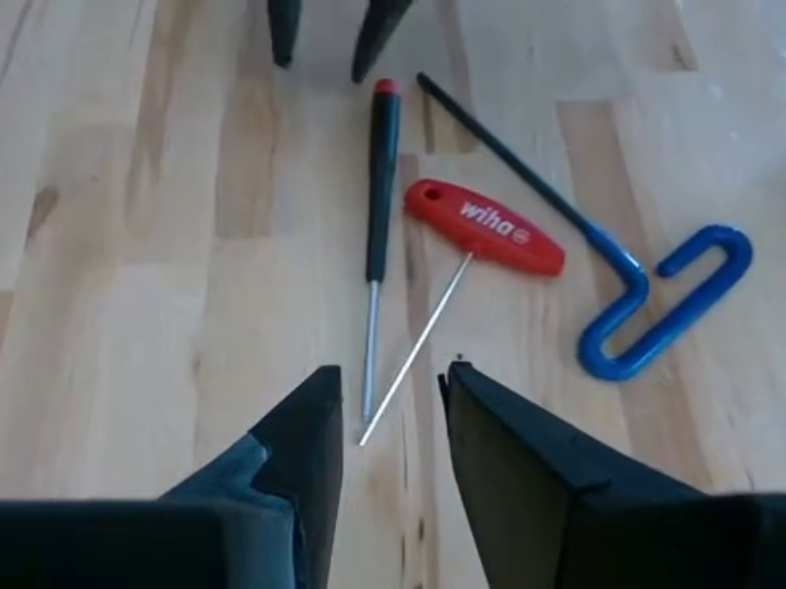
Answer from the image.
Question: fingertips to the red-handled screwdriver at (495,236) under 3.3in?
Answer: no

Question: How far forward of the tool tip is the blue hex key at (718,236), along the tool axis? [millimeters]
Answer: It's 146mm.

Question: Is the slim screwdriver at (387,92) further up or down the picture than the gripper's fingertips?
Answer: The slim screwdriver at (387,92) is further up in the picture.

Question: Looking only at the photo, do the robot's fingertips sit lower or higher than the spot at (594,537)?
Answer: In the photo, the robot's fingertips appear higher than the spot at (594,537).

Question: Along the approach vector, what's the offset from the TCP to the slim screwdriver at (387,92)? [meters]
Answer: About 0.190m.

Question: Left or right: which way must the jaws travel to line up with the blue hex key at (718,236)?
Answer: Should be right.

